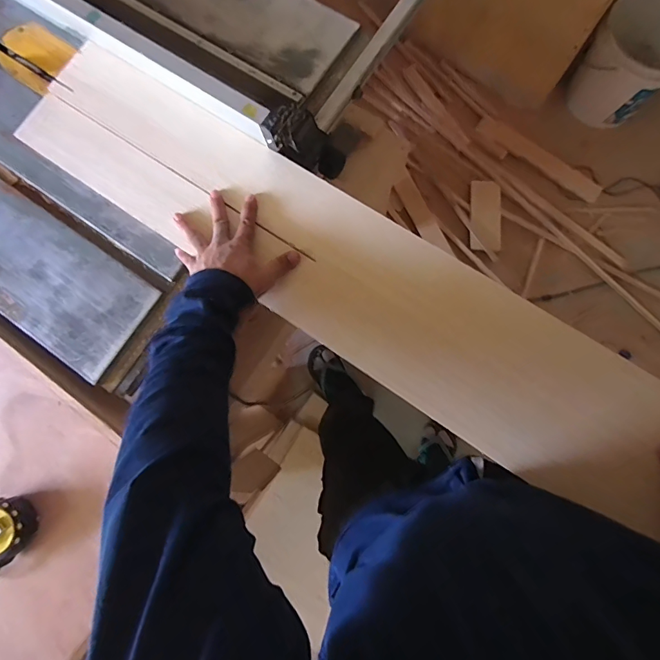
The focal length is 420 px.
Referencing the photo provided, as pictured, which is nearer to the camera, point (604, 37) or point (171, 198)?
point (171, 198)

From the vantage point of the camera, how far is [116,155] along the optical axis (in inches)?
23.50

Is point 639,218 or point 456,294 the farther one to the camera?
point 639,218

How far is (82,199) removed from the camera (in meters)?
0.616

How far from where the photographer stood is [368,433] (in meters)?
1.098

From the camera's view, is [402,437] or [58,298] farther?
[402,437]

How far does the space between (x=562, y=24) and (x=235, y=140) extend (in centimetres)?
107.4

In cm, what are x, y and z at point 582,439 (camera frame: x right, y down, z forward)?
(29.5, 12.5, 49.8)

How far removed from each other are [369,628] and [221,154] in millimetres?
570

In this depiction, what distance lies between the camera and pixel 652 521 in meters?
0.467

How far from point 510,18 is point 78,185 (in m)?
1.260

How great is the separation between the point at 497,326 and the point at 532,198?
104.6 centimetres

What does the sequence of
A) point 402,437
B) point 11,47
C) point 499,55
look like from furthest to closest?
1. point 499,55
2. point 402,437
3. point 11,47

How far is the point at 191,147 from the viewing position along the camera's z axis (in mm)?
584

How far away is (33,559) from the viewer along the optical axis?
1.838 feet

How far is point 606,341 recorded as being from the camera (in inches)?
51.69

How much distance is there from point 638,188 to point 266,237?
4.475 feet

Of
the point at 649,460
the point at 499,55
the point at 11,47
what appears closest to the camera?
the point at 649,460

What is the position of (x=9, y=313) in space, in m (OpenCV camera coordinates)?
(-0.453, -0.025, 0.600)

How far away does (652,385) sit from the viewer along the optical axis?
1.610 feet

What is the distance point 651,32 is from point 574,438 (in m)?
1.340

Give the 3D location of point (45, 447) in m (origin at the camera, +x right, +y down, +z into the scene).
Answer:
(-0.374, 0.151, 0.573)

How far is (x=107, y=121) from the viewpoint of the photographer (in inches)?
23.64
